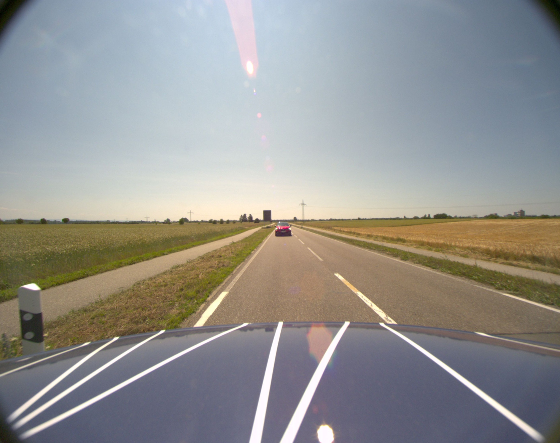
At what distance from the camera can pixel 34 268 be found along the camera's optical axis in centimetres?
738

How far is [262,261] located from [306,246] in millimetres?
5320

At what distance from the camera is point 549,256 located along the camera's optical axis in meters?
8.84

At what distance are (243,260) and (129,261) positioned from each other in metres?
6.69

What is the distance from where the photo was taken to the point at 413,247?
51.1 feet

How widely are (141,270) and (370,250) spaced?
37.1ft

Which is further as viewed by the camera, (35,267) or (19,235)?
(19,235)

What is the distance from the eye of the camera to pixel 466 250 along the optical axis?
12.4 meters

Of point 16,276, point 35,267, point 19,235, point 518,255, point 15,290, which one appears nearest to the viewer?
point 15,290

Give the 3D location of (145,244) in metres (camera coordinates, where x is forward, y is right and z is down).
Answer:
(13.46, -9.27, 1.46)

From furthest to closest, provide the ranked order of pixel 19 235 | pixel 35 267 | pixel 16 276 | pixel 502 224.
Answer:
1. pixel 502 224
2. pixel 19 235
3. pixel 35 267
4. pixel 16 276

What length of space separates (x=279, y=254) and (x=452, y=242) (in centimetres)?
1323

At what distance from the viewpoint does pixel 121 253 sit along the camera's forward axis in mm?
11251

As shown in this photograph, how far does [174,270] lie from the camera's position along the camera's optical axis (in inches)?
311

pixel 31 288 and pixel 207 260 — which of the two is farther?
pixel 207 260

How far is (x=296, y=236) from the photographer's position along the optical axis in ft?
68.5

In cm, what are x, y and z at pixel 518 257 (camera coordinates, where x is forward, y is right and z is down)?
(984, 1188, 171)

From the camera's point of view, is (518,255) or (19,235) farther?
(19,235)

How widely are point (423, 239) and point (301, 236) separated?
1089cm

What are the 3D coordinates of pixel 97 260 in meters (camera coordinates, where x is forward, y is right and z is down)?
(9.55, -8.89, 1.78)

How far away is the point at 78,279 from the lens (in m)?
7.17

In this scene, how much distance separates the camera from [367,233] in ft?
88.4

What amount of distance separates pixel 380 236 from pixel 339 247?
13.7 m
